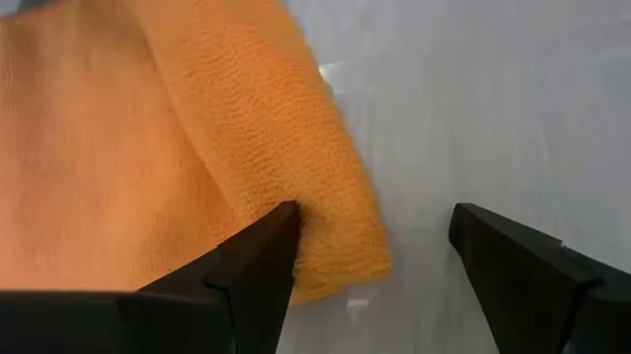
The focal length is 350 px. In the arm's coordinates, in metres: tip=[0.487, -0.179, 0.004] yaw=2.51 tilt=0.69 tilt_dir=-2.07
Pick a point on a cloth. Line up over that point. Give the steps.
Cloth: at (173, 128)
Going straight down, the gripper lands at: (379, 224)
Gap right in the picture ~ -0.076 m
Gap up in the picture ~ 0.038 m
Picture right, in the arm's axes = (cos(yaw), sin(yaw)) = (cos(2.51), sin(2.51)) = (-0.807, 0.590)
Picture up, in the arm's axes = (-sin(yaw), cos(yaw)) = (-0.590, -0.807)
Move = gap right * picture right + gap up * picture up = -0.076 * (-0.807, 0.590) + 0.038 * (-0.590, -0.807) = (0.039, -0.076) m
Target = tip + move = (0.487, -0.179) + (0.039, -0.076) = (0.526, -0.255) m
Distance to move = sqrt(0.039**2 + (-0.076)**2) = 0.085 m
Lined up before moving (within 0.02 m)? 0.085 >= 0.02, so no
